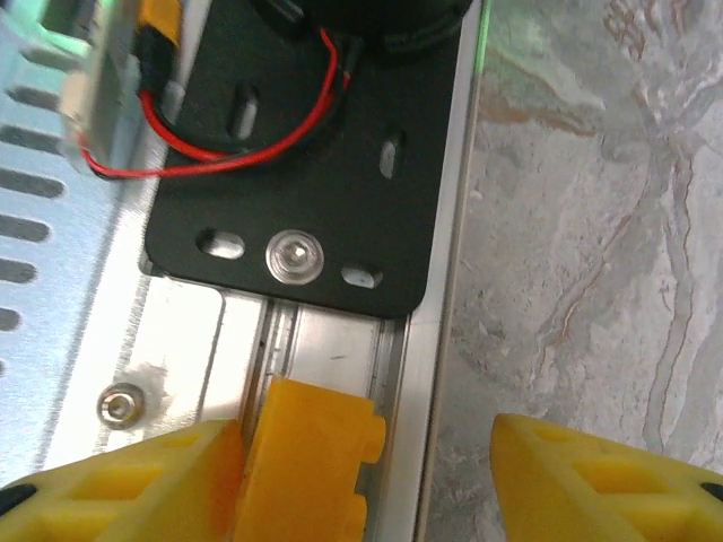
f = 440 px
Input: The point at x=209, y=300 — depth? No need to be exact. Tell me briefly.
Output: From where the picture was taken, the point at x=209, y=300 is about 4 inches away.
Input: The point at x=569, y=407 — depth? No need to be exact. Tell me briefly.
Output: From where the picture was taken, the point at x=569, y=407 is about 5 inches away.
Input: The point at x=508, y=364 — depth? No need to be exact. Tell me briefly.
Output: From where the picture was taken, the point at x=508, y=364 is about 5 inches away.
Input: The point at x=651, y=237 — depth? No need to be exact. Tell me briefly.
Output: From where the picture was taken, the point at x=651, y=237 is about 6 inches away.
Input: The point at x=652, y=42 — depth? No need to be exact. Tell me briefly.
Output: From where the picture was taken, the point at x=652, y=42 is about 6 inches away.
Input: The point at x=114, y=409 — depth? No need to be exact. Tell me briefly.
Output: From where the picture was taken, the point at x=114, y=409 is about 4 inches away.
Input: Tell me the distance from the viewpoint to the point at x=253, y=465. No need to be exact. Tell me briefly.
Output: The point at x=253, y=465 lies at roughly 3 inches from the camera.
